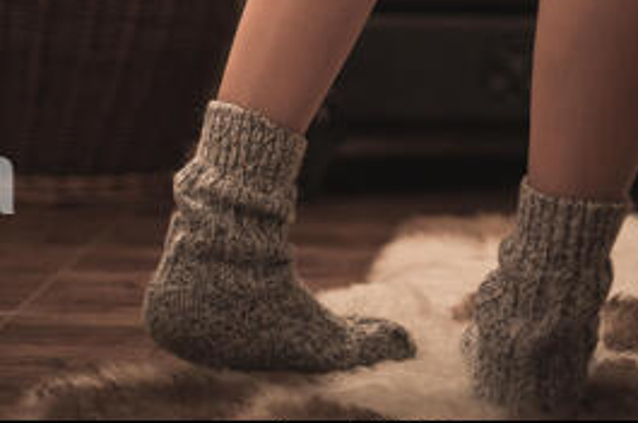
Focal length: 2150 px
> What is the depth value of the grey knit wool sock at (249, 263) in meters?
1.71m
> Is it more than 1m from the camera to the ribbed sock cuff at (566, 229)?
yes
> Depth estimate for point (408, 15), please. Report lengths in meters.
2.68m
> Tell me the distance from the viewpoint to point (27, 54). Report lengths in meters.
2.65m
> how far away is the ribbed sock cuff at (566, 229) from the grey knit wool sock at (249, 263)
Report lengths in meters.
0.26m
